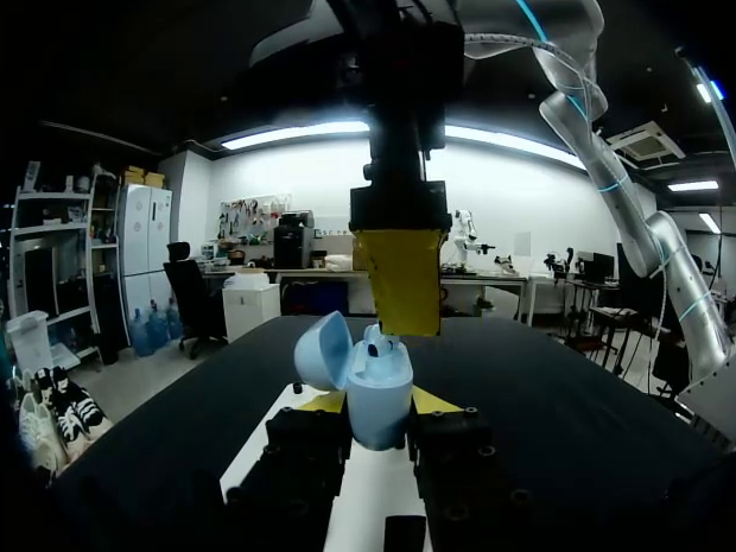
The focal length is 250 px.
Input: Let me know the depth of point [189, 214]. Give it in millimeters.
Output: 2854 millimeters
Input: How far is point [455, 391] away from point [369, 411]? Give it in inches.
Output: 9.8 inches
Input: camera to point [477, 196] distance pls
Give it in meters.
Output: 2.835 meters
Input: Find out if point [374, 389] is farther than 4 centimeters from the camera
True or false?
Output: true
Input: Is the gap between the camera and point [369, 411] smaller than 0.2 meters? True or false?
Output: true
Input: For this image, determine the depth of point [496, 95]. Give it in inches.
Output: 80.2 inches
